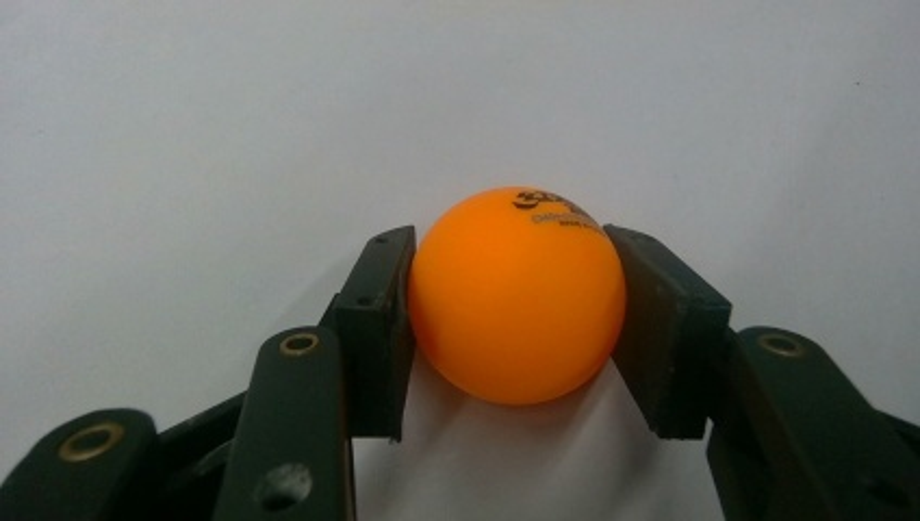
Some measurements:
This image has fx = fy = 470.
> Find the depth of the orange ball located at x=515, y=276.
Approx. 7.2 cm.
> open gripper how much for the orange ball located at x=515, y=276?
Approx. 3.7 cm.
